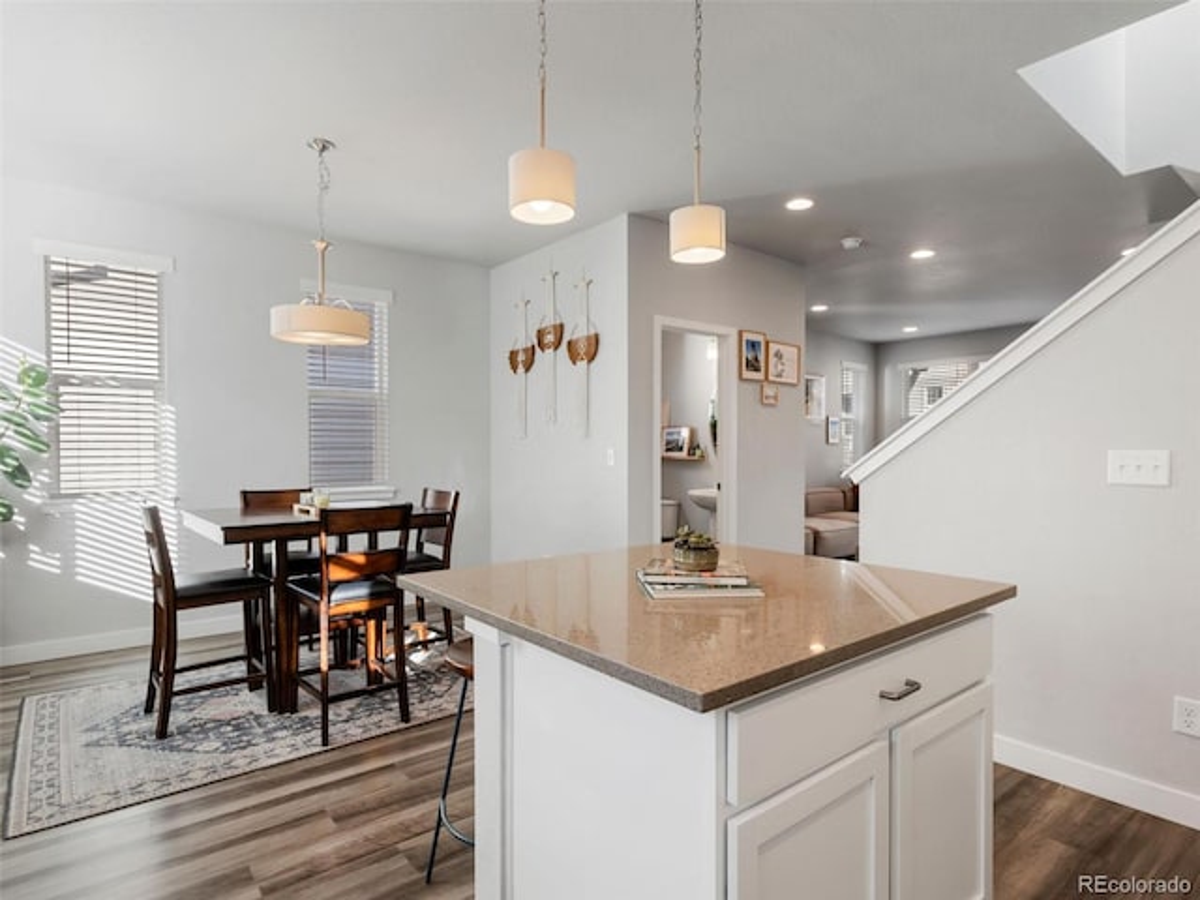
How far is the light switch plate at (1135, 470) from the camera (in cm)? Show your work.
Edge pixels: (1106, 468), (1170, 468)
Physical span ≈ 21.4 cm
Span in pixels = 1170 − 1106 = 64 px
Focal length ≈ 680 px
Distance = focal length × physical span ÷ span in pixels = 680 × 21.4 ÷ 64 = 227.4 cm
